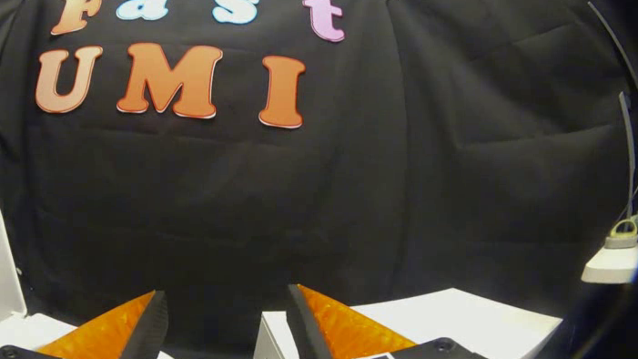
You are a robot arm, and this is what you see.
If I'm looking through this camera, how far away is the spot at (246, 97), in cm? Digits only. 106.0
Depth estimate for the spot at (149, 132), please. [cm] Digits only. 95.4
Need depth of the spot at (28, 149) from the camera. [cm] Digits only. 81.2
